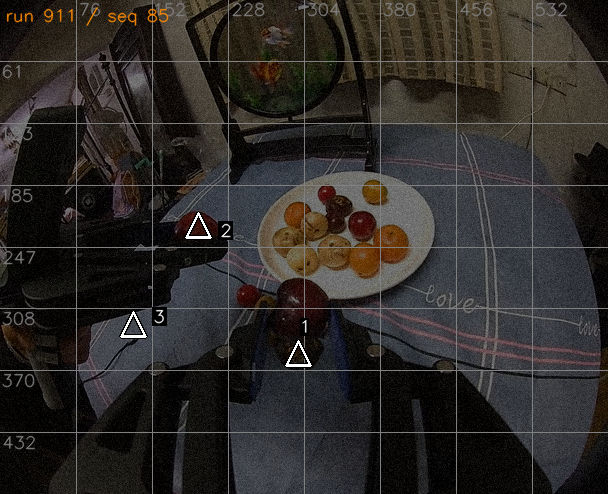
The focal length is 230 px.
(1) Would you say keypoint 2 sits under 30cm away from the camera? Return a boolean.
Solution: True
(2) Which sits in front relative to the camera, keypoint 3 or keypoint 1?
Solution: Keypoint 1
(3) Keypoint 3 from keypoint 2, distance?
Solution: Approximately 32.7cm
